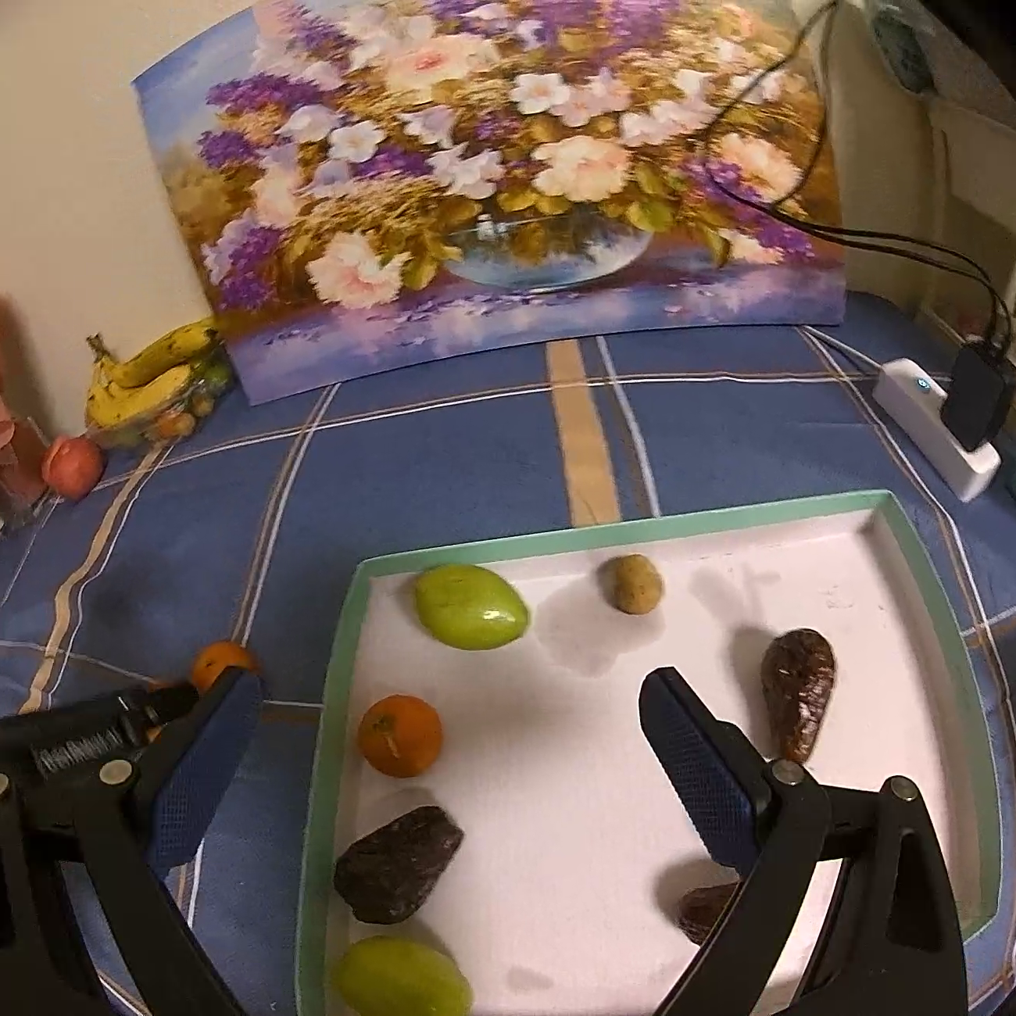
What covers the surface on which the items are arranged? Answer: The surface is covered with a blue cloth that has white and tan stripes.
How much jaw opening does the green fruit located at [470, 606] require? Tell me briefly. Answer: 2.0 inches
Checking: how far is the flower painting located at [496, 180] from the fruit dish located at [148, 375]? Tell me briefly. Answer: Close to 15.9 inches.
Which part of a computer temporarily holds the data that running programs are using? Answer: Random-access memory (RAM)
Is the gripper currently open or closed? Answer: The gripper is open.
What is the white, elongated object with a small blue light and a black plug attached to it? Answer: It appears to be a power strip.
